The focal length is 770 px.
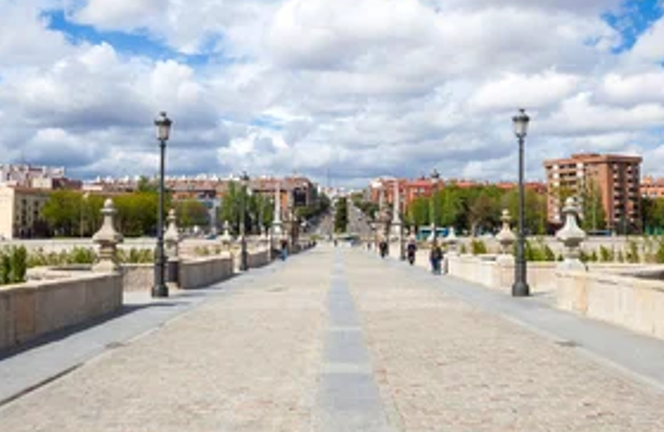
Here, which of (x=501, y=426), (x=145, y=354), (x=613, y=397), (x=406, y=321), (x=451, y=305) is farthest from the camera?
(x=451, y=305)

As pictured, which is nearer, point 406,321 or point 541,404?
point 541,404

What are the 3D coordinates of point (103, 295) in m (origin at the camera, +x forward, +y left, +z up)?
(16.89, 4.95, -1.72)

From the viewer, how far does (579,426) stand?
6.89 meters

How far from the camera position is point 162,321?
15.8 m

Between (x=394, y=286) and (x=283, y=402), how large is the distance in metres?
19.0

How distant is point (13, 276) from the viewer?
1050 inches

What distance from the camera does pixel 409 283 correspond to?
28157mm

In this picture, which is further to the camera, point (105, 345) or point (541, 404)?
point (105, 345)

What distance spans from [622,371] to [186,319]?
9.46 meters

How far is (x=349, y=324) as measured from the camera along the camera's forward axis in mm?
15320

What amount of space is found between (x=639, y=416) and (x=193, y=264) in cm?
2042

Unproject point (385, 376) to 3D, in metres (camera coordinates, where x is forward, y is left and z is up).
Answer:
(9.48, -0.65, -1.94)

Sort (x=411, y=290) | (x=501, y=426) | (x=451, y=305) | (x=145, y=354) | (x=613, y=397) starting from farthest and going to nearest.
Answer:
1. (x=411, y=290)
2. (x=451, y=305)
3. (x=145, y=354)
4. (x=613, y=397)
5. (x=501, y=426)

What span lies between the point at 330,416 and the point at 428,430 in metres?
0.99

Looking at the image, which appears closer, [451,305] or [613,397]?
[613,397]

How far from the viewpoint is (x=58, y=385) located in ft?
29.4

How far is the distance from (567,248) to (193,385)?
1389 cm

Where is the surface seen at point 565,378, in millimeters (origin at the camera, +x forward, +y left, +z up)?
(9301, -2791, -1941)

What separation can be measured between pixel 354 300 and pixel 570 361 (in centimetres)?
1079

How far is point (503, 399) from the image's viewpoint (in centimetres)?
803

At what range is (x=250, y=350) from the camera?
39.0 ft

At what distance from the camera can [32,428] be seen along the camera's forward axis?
6877 millimetres
